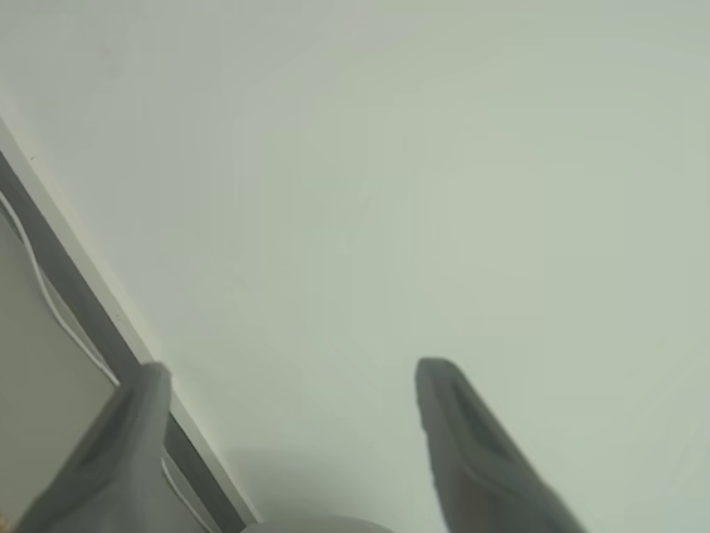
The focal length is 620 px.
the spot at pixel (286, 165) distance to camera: 65.5 cm.
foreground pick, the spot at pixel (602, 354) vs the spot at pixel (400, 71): The spot at pixel (400, 71).
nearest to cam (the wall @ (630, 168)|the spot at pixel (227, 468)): The wall @ (630, 168).
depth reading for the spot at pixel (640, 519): 84.2 cm.
